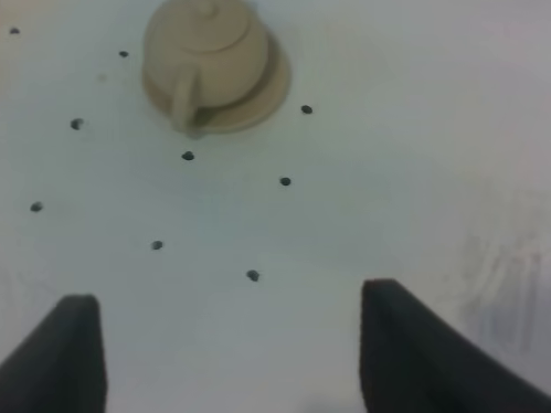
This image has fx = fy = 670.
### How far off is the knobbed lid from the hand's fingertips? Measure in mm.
344

